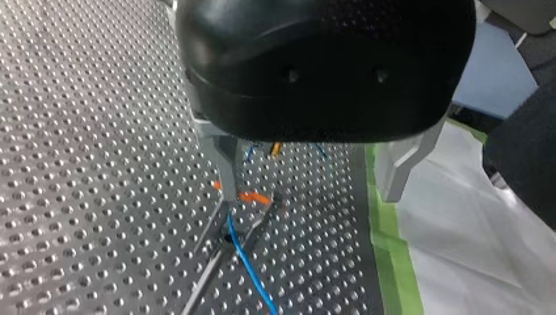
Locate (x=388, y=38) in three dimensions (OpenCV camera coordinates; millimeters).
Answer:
(20, -25, 76)

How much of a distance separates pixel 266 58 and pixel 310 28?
0.40 inches

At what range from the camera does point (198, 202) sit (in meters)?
0.411

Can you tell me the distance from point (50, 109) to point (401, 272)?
1.392 ft

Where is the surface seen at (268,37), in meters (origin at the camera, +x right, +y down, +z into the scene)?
(-0.003, -0.025, 0.076)

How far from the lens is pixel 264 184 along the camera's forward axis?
472 millimetres

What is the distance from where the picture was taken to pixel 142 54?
572 millimetres

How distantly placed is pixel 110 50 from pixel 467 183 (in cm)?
63.5

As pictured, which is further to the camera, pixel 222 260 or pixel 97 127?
pixel 97 127

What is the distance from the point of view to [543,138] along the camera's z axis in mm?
744

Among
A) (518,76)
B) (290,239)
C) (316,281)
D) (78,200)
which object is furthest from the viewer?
(518,76)

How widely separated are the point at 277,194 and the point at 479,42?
97.8cm

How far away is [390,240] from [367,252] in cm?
4.7

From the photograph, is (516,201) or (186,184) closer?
(186,184)

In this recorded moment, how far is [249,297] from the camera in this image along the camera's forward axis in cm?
35.5

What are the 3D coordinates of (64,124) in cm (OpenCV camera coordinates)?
(-22.6, -4.8, 41.6)

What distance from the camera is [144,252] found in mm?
346

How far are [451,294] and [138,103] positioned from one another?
0.438m

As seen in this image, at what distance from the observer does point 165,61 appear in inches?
23.01

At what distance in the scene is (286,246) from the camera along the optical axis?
416 mm

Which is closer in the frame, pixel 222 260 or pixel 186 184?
pixel 222 260

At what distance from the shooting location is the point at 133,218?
14.41 inches

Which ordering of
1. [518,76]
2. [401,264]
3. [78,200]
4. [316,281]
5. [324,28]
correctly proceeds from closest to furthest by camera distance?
[324,28] → [78,200] → [316,281] → [401,264] → [518,76]
